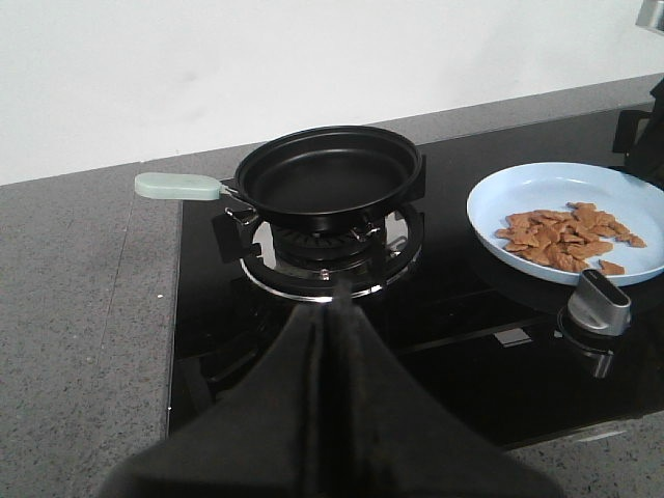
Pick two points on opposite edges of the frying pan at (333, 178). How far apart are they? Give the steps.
True size ~ 22.6 cm
Edges: (136, 191), (422, 174)
Size in the image = sqrt((422 - 136)**2 + (191 - 174)**2) = 287 px
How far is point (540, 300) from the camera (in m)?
0.410
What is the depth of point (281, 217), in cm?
39.4
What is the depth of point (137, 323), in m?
0.436
